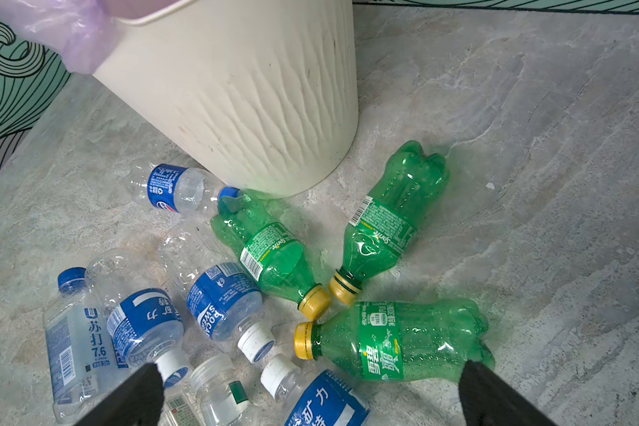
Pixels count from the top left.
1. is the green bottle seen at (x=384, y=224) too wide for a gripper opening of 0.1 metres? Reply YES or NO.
NO
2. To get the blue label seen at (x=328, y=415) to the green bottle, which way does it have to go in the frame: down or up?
up
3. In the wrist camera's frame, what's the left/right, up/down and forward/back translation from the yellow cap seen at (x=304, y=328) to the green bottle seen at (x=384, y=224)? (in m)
right by 0.074 metres, then up by 0.089 metres, then forward by 0.001 metres
